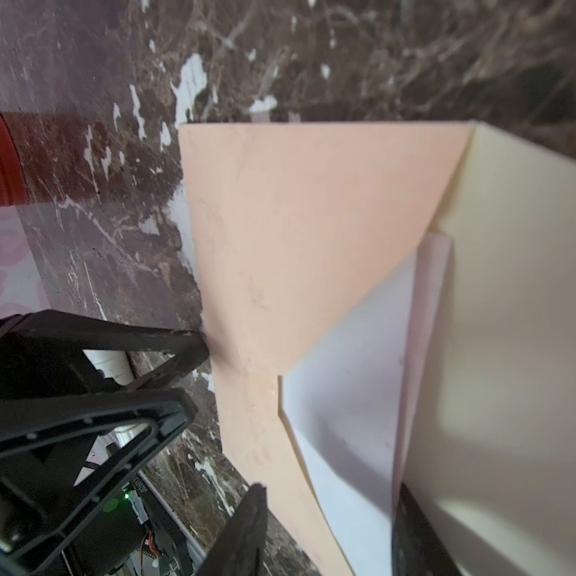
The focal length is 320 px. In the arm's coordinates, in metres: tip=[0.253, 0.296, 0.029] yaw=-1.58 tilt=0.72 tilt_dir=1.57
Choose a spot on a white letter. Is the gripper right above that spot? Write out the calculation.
White letter: at (355, 379)
Where the gripper would land: (355, 434)
Error right in the image ≈ 0.002 m
Error up in the image ≈ 0.025 m
Image right, in the arm's axes = (cos(yaw), sin(yaw)) = (cos(-1.58), sin(-1.58)) = (-0.009, -1.000)
Image up, in the arm's axes = (-sin(yaw), cos(yaw)) = (1.000, -0.009)
Move = error right · image right + error up · image up = 0.002 · (-0.009, -1.000) + 0.025 · (1.000, -0.009) = (0.025, -0.002) m
Target = tip + move = (0.253, 0.296) + (0.025, -0.002) = (0.278, 0.294) m
Distance to move = √(0.025² + (-0.002)²) = 0.025 m
Lined up (within 0.02 m)? 0.025 ≥ 0.02, so no
